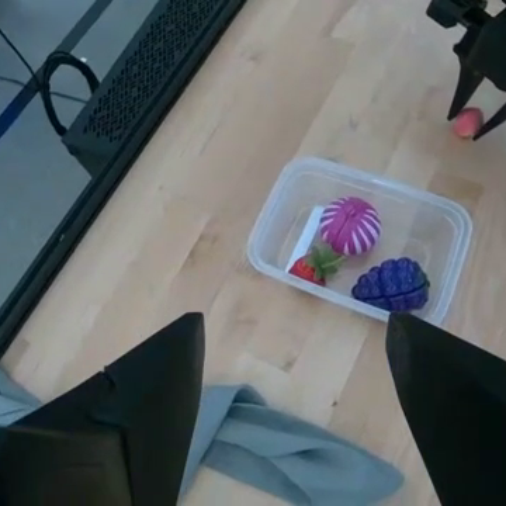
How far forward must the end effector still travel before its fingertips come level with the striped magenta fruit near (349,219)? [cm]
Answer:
The fingertips would come level with the striped magenta fruit near (349,219) after a forward move of 29.3 cm.
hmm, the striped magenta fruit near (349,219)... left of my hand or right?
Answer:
From the hand's current position, the striped magenta fruit near (349,219) is to the right.
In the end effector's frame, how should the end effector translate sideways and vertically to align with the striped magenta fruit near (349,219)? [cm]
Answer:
Aligning the claw with the striped magenta fruit near (349,219) in the gripper's frame takes 6.9 cm to the right and 5.1 cm down.
